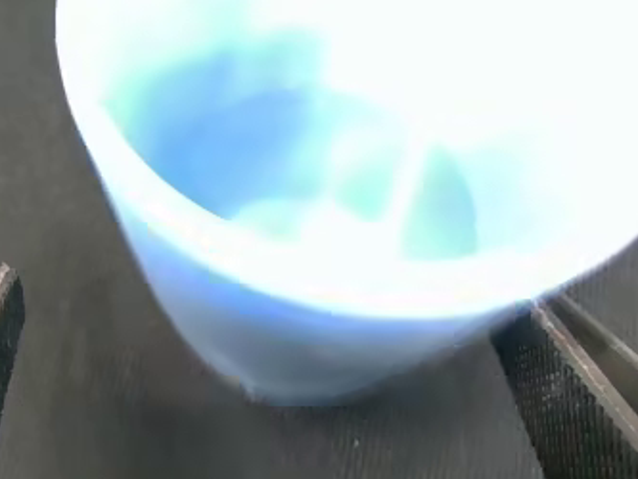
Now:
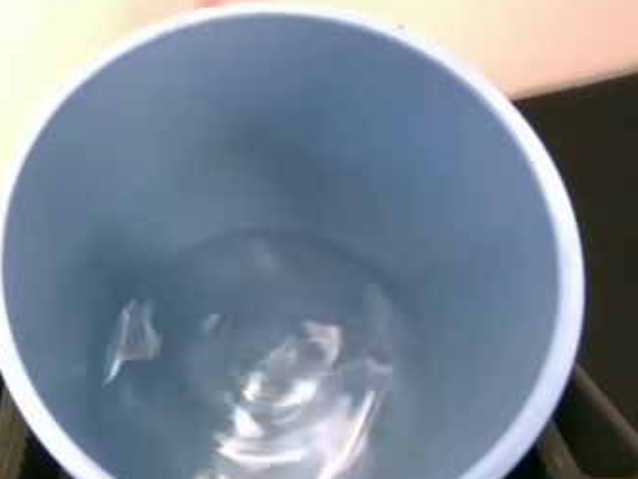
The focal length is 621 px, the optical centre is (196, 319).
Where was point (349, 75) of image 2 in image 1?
out of view
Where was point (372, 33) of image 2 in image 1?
out of view
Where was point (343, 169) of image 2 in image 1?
out of view
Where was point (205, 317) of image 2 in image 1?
out of view
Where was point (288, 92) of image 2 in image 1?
out of view
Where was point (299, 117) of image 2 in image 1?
out of view
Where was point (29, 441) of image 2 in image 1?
on the gripper
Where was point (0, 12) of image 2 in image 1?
out of view
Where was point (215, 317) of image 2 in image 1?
out of view
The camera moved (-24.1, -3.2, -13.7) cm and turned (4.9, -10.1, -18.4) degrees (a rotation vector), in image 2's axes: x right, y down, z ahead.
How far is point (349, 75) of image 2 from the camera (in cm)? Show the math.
In image 1: out of view, so can't triangulate
Estimated depth ~ 9.6 cm
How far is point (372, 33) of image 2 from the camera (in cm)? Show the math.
In image 1: out of view, so can't triangulate
Estimated depth ~ 8.9 cm
